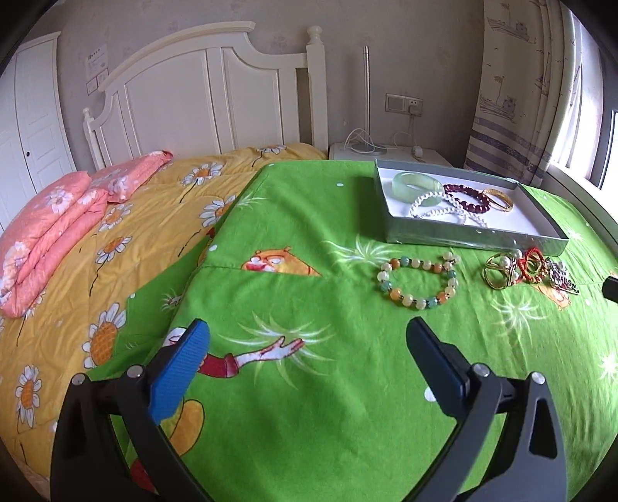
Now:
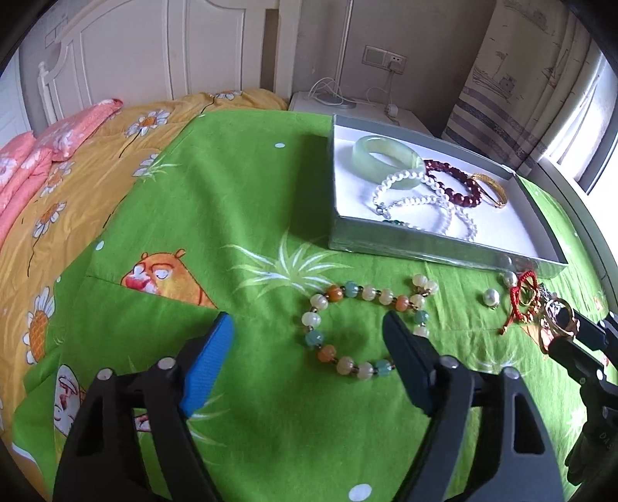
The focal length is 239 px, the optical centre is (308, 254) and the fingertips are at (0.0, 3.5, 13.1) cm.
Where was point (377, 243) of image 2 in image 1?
[418, 234]
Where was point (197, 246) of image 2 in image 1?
[299, 244]
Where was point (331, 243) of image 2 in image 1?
[387, 238]
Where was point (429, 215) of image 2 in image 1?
[450, 219]
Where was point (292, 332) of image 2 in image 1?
[371, 285]
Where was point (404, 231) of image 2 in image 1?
[432, 224]
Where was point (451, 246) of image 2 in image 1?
[468, 232]
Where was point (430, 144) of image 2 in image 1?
[448, 173]
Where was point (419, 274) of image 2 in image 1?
[447, 252]
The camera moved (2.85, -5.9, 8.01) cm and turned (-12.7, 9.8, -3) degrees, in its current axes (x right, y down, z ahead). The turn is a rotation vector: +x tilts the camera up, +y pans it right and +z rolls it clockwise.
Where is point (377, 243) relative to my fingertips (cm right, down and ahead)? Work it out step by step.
In image 1: (418, 234)
Lens distortion: small
Without the rotation = (418, 234) rotated by (12.7, -9.8, 3) degrees = (377, 186)
Shift in y = 186 - 243 = -57 px
Pixels from centre = 186 - 254 = -68 px
Depth = (focal length · move down - pixels from centre · move ahead) / shift = (239 · (-5.9) - (-68) · 8.01) / (-57) = (-1410.1 - (-544.68)) / (-57) = -865.42 / (-57) = 15.2 cm
Right of the camera ≈ 4.6 cm
Down from the camera ≈ -0.7 cm
Offset = (right, down, depth) - fingertips = (4.6, -0.7, 15.2) - (0.0, 3.5, 13.1) = (4.6, -4.2, 2.1) cm
Would closing now pinch that exact spot? no
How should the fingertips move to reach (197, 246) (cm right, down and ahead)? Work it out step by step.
In image 1: (299, 244)
Lens distortion: too large to triangulate
Depth ≈ 15.1 cm
Right of the camera ≈ -7.6 cm
Down from the camera ≈ -0.5 cm
Offset = (right, down, depth) - fingertips = (-7.6, -0.5, 15.1) - (0.0, 3.5, 13.1) = (-7.6, -4.0, 2.0) cm
Would closing now pinch that exact spot? no
